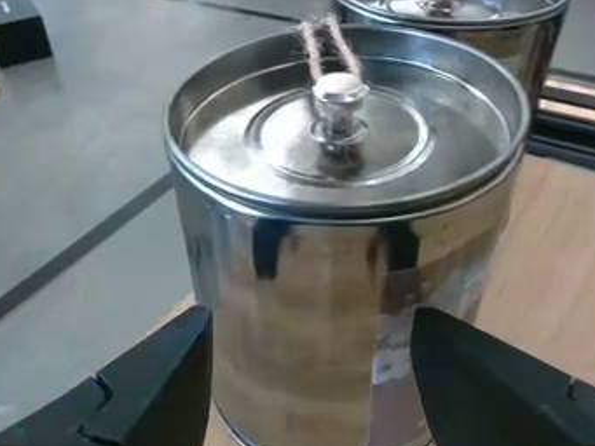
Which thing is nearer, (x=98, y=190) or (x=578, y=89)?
(x=578, y=89)

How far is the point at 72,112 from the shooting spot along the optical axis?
2487 mm

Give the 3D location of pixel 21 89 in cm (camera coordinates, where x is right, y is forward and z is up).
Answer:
(-134.8, 268.1, 65.2)

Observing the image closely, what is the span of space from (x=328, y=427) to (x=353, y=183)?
0.189 ft

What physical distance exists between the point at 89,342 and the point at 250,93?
1.506 metres

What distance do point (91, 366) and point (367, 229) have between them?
4.840 ft

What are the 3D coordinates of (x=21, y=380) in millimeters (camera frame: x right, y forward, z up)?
(-702, 1387, -402)

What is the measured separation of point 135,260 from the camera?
1.735m

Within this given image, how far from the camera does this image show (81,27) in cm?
328.8

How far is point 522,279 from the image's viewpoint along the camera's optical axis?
0.670 feet

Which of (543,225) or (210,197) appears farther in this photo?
(543,225)

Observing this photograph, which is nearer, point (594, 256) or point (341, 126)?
point (341, 126)

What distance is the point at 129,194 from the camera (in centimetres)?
201.4

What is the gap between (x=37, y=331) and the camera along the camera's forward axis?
151.3cm

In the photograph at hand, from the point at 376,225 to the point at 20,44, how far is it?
10.744ft

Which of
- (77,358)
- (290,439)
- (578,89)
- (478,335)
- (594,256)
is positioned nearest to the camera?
(478,335)

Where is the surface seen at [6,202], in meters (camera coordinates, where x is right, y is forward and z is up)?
(-1.057, 1.982, 0.073)

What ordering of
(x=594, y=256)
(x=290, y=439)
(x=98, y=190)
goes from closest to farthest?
(x=290, y=439) → (x=594, y=256) → (x=98, y=190)

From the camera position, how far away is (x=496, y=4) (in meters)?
0.178

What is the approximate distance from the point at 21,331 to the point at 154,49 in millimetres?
1930

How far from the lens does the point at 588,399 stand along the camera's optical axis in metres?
0.071

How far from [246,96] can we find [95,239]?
1.823 m

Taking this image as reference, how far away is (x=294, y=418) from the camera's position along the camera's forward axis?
0.125 m
